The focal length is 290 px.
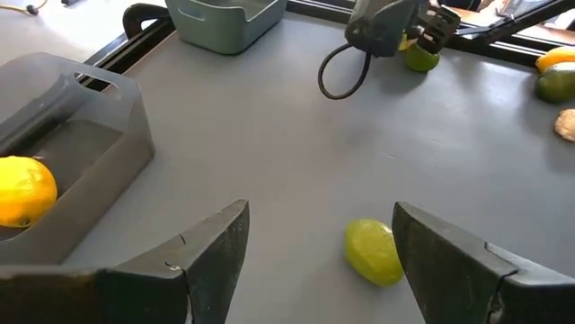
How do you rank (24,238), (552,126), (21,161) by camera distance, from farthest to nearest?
(552,126) > (21,161) > (24,238)

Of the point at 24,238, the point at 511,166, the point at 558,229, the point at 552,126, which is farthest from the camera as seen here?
the point at 552,126

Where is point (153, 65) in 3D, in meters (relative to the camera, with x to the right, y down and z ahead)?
(-0.202, -0.147, 0.426)

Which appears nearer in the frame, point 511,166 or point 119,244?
point 119,244

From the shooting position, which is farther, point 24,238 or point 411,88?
point 411,88

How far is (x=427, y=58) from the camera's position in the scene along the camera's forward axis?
43.2cm

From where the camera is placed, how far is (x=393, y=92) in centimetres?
42.3

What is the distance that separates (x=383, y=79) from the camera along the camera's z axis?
440 millimetres

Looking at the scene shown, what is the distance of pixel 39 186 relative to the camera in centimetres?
24.7

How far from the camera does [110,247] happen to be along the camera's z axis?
25.9 cm

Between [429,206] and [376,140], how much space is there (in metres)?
0.100

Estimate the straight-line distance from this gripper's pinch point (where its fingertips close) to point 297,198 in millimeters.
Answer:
193

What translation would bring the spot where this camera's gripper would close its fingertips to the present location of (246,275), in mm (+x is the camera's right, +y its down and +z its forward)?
(-48, 76, 142)

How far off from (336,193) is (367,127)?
114 mm

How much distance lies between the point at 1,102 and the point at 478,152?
52.7 cm

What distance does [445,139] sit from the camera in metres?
0.370

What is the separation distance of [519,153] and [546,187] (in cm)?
5.1

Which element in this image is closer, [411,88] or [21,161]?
[21,161]

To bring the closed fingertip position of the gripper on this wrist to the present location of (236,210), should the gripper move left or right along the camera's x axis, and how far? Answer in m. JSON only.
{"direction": "left", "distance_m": 0.027}

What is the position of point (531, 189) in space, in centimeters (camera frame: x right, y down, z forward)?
(27.5, 2.7, 32.8)

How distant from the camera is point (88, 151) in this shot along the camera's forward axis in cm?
31.8

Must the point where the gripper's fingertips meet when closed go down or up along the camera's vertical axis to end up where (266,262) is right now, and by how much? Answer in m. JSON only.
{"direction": "down", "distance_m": 0.067}

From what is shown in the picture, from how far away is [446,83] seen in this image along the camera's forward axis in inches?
17.54

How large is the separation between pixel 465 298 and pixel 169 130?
348mm

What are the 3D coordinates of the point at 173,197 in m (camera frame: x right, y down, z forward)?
(-0.118, 0.033, 0.294)

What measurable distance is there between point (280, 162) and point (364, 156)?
0.325ft

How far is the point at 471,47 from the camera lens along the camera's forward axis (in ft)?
1.637
